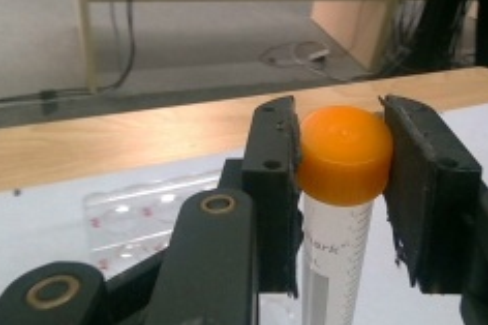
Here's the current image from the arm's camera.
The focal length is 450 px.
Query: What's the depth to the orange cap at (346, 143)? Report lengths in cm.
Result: 9 centimeters.
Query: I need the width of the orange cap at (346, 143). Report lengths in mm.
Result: 18 millimeters.
